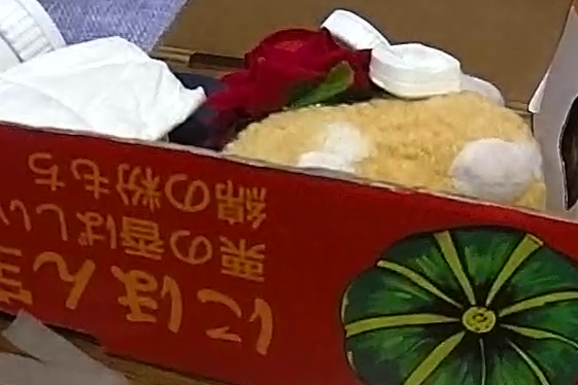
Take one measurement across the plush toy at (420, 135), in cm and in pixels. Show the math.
Actual size ~ 7.7 cm
Opposite edges: (281, 111), (540, 157)
Size in the image = sqrt((540 - 281)**2 + (157 - 111)**2) = 263 px
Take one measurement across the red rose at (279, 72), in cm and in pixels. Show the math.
Actual size ~ 4.9 cm
Opposite edges: (218, 89), (363, 51)
Size in the image = sqrt((363 - 218)**2 + (89 - 51)**2) = 150 px
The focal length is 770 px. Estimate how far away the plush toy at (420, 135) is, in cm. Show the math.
Depth = focal length * actual size / size in the image = 770 * 7.7 / 263 = 22.5 cm
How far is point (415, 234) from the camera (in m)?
0.16
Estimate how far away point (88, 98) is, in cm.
23.5
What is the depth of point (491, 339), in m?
0.17
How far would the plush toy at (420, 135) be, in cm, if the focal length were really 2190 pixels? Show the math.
Depth = focal length * actual size / size in the image = 2190 * 7.7 / 263 = 64.1 cm
